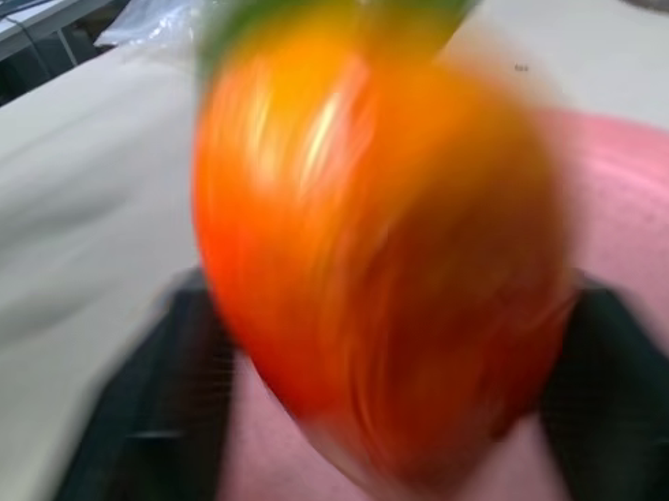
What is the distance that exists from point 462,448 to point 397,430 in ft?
0.037

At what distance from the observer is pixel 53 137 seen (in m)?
0.461

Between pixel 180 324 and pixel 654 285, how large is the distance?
16.7 centimetres

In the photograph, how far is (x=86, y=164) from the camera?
398 millimetres

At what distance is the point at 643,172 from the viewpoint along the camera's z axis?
202 mm

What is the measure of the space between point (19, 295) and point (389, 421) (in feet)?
0.959

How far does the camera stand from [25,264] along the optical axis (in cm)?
31.4

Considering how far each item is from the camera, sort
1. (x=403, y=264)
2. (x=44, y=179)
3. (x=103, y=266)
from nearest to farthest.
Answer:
(x=403, y=264) → (x=103, y=266) → (x=44, y=179)

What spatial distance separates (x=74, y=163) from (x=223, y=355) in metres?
0.392

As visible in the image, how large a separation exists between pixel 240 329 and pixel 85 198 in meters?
0.334

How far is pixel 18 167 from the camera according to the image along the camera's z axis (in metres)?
0.434

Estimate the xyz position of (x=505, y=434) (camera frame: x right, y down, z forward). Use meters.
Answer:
(0.023, 0.025, 0.074)

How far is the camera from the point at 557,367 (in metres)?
0.076

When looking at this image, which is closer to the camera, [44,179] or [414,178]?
[414,178]

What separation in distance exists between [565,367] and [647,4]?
336mm

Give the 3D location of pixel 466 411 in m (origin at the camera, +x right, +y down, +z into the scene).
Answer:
(0.016, 0.019, 0.066)

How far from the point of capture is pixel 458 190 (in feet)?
0.205

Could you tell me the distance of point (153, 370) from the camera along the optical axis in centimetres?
6.6

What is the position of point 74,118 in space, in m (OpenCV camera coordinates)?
(-0.243, -0.124, 0.484)

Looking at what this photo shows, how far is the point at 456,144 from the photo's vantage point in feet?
0.206

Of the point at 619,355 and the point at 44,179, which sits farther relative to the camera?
the point at 44,179

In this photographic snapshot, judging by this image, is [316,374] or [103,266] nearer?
[316,374]

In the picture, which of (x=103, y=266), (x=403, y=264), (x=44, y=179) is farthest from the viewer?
(x=44, y=179)
